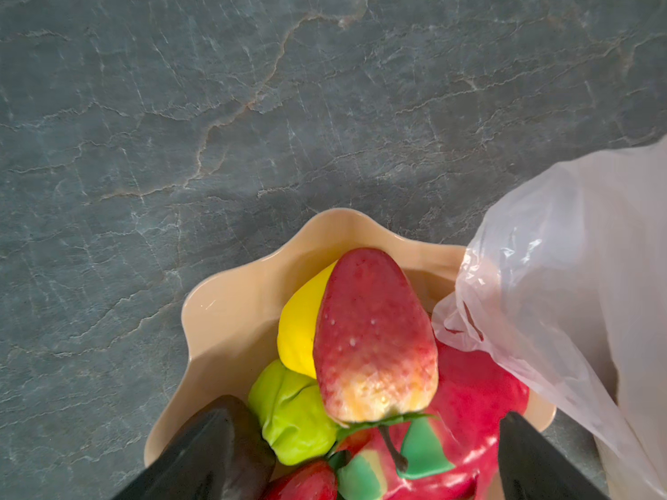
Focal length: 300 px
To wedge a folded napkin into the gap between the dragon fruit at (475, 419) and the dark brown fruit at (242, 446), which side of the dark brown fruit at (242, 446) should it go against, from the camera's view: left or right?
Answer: right
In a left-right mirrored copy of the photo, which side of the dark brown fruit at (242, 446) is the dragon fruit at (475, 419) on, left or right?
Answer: left
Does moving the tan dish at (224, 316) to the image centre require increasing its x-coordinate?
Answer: yes
